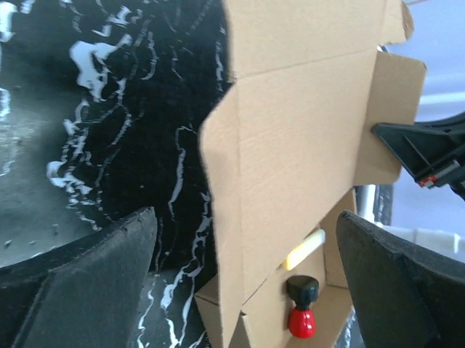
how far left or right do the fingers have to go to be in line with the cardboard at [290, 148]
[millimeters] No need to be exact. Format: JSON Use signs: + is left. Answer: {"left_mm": -35}
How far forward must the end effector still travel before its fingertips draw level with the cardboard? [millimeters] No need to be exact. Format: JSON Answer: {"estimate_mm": 97}
